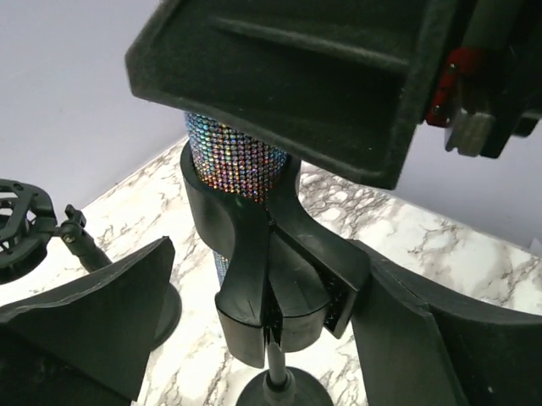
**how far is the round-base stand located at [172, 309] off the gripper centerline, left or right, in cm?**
left by 1.6 cm

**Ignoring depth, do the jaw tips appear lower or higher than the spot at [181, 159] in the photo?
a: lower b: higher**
a: lower

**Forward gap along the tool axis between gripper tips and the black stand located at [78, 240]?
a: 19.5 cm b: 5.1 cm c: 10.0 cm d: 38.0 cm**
c: 10.0 cm

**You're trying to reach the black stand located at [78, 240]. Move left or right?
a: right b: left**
b: left

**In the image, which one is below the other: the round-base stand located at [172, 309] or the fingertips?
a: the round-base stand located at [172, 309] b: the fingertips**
a: the round-base stand located at [172, 309]

